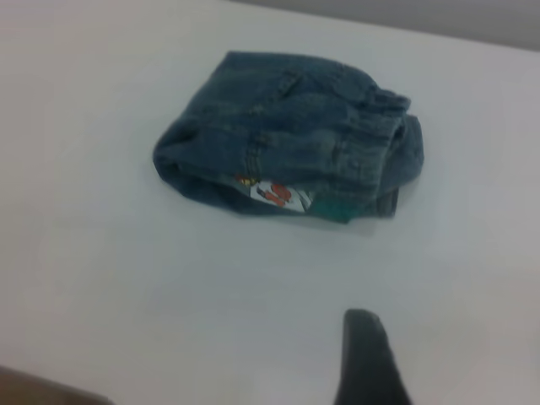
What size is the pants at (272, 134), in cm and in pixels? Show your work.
Real size ~ 26.7 cm
Edge pixels: (170, 125), (423, 148)
Size in pixels = sqrt((423 - 170)**2 + (148 - 125)**2) = 254 px
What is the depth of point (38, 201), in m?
0.54
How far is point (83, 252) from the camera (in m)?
0.50
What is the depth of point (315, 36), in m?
0.73
